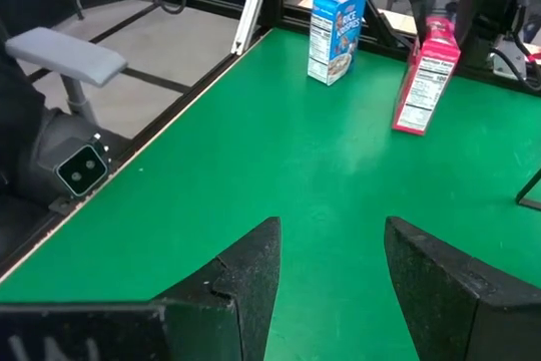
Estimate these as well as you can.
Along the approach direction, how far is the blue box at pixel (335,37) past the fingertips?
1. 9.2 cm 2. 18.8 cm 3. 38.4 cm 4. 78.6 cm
3
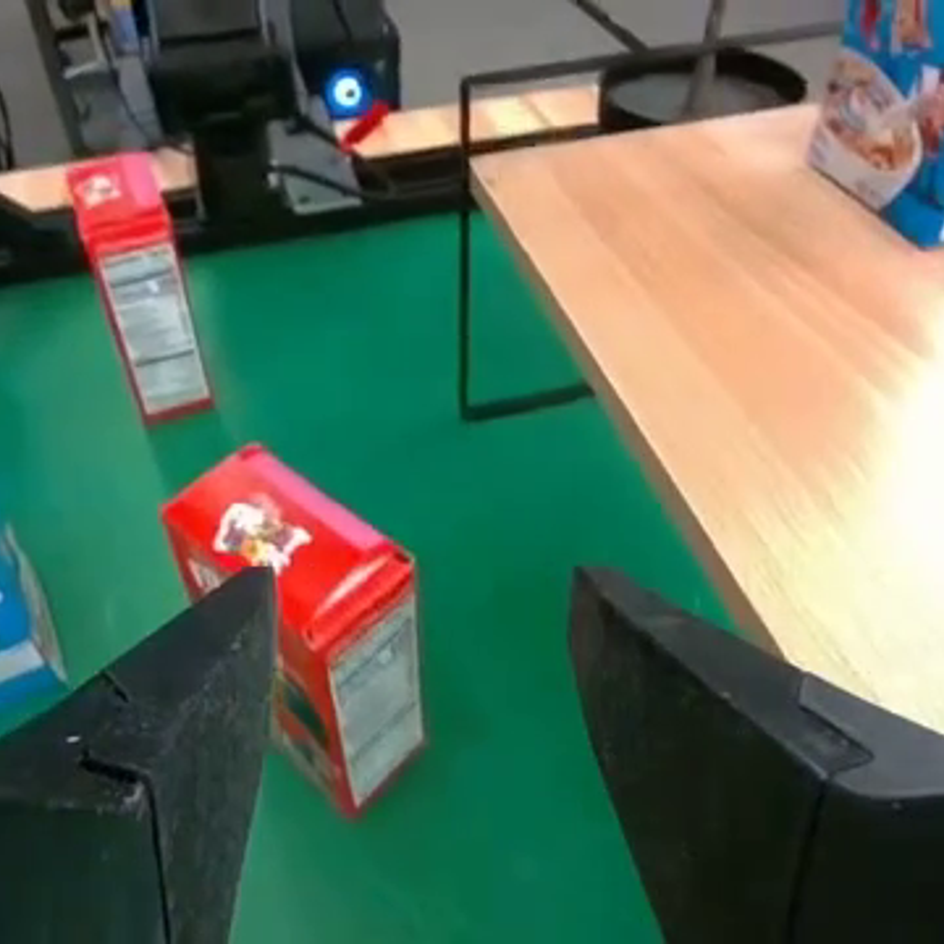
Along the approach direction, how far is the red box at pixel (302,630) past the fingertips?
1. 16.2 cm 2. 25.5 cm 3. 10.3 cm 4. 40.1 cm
3
